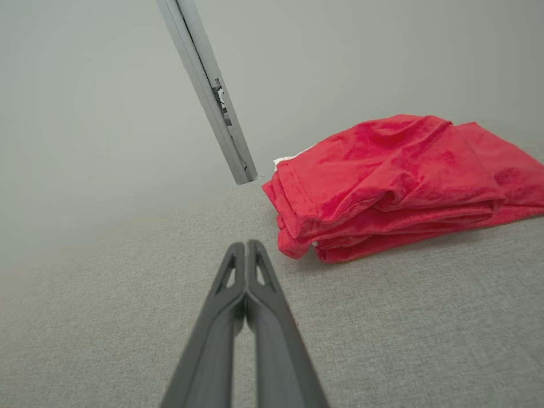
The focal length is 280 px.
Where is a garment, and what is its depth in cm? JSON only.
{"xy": [407, 180], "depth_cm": 22.2}
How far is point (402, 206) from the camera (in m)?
0.222
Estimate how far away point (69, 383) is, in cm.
25.9
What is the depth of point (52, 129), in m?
0.744
